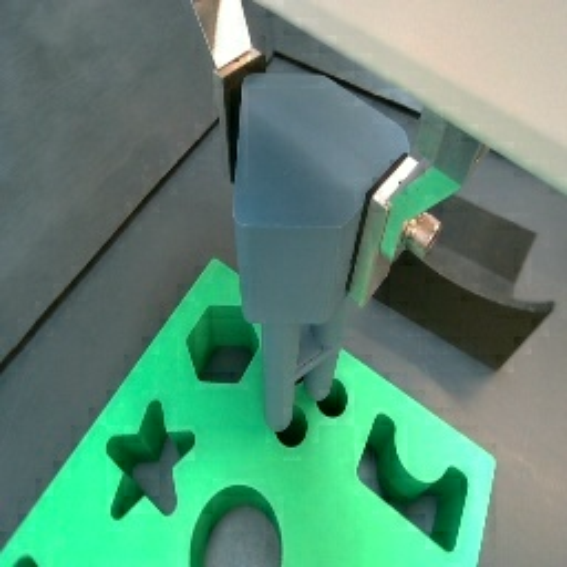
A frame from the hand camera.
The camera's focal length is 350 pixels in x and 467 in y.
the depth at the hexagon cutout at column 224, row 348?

Approx. 30.2 cm

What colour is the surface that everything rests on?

Grey

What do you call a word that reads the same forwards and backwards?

A palindrome

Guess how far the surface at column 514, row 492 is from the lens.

Approx. 25.6 cm

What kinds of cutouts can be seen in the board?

Star, hexagon, oval, round holes and a notched shape

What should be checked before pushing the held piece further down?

That its prongs line up with the holes

